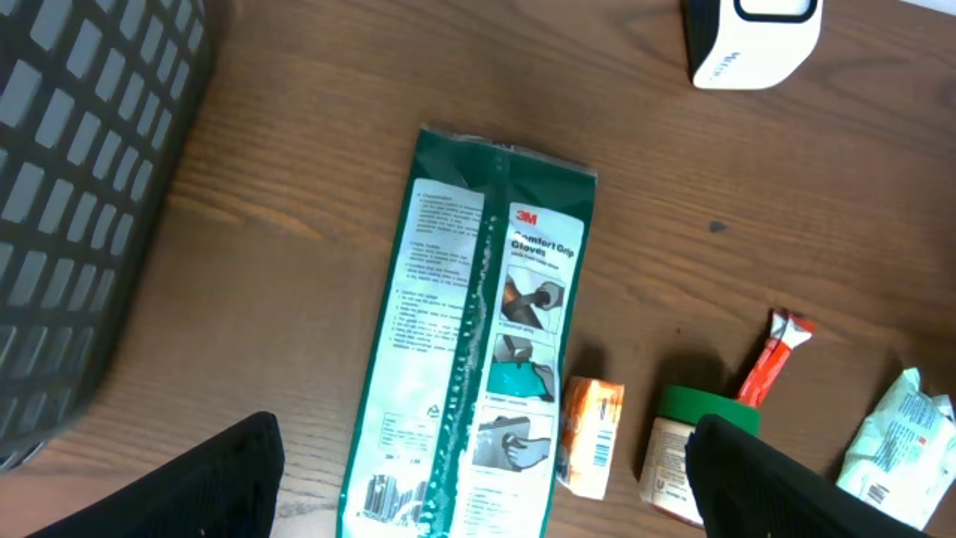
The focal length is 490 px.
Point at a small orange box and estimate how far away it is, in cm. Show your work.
Position in the image: (592, 396)
Opposite edges: (577, 495), (597, 381)
Size in pixels = √((597 - 577)² + (495 - 381)²) = 116 px
True size ≈ 7.4 cm
Distance from the camera = focal length · true size / size in pixels = 490 · 7.4 / 116 = 31.3 cm
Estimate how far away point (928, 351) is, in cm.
42.0
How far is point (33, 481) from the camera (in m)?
0.32
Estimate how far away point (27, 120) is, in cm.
20.0
